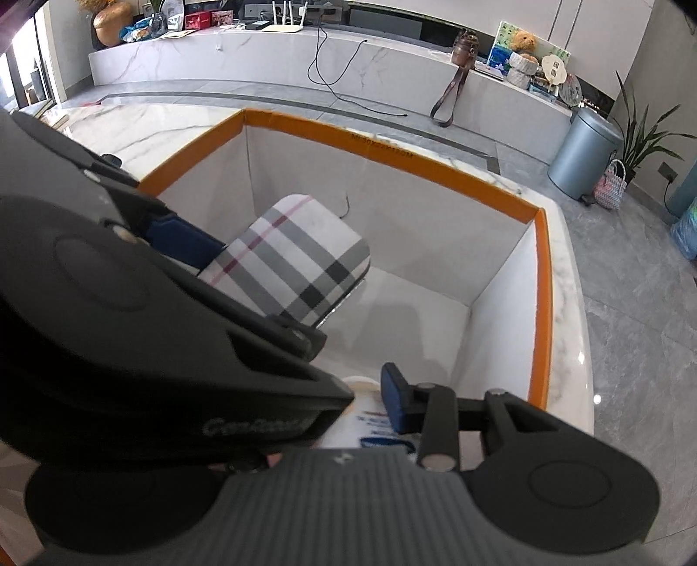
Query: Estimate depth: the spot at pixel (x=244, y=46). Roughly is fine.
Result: 1.26 meters.
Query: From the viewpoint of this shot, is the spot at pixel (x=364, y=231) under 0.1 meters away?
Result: No.
